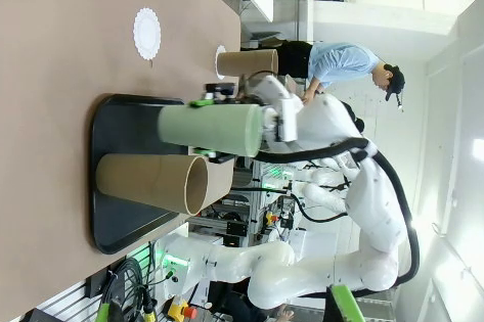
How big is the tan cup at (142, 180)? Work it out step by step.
Physical size ≈ 17.3 cm
Edge pixels: (95, 176), (207, 186)
Size in pixels = sqrt((207 - 95)^2 + (186 - 176)^2) = 112 px
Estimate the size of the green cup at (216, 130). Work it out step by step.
Physical size ≈ 17.8 cm
Edge pixels: (159, 130), (262, 130)
Size in pixels = 262 - 159 = 103 px
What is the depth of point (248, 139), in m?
0.564
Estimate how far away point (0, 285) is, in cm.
40.1
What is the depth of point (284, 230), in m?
2.872
